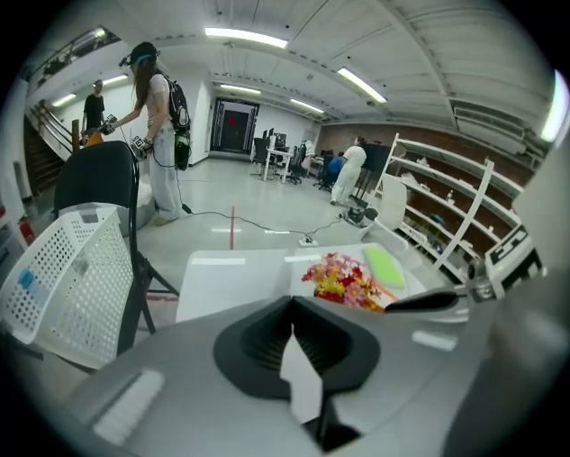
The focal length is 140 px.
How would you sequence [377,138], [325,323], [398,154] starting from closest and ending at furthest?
[325,323]
[398,154]
[377,138]

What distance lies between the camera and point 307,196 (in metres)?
2.80

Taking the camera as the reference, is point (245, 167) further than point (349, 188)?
Yes

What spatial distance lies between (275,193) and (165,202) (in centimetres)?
180.1

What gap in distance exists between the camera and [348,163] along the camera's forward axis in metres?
2.38

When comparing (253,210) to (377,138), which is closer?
(253,210)

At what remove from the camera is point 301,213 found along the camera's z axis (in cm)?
200.2

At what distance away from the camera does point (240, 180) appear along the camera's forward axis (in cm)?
278.9

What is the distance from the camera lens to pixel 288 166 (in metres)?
3.48

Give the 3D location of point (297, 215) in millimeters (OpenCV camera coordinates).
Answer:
(177, -178, 1890)

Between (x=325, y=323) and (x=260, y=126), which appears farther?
(x=260, y=126)

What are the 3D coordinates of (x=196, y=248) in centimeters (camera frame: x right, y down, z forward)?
(-71.2, 15.9, 98.4)

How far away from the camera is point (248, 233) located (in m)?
1.31

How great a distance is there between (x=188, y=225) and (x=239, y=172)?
2.67m

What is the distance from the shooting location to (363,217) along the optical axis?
2.24 metres

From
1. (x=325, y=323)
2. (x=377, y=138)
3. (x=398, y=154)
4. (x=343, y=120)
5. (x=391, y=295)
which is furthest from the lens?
(x=343, y=120)

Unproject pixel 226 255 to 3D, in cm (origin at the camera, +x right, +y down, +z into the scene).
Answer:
(-19.7, 9.1, 43.4)

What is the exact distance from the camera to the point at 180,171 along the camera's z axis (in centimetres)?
262.9

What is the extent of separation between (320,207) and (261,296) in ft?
7.40

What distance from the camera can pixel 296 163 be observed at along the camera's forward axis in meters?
3.34

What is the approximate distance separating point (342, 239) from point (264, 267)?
4.681 feet

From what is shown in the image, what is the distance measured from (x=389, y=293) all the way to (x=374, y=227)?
664 millimetres

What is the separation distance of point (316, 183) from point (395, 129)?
9.455ft
